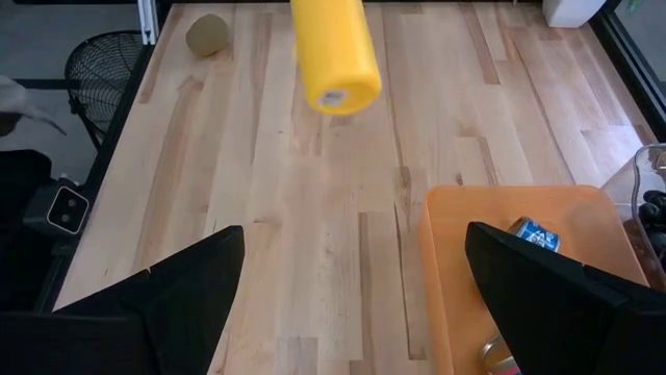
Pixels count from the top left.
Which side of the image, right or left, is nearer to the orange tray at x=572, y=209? right
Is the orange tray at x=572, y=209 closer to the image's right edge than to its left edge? yes
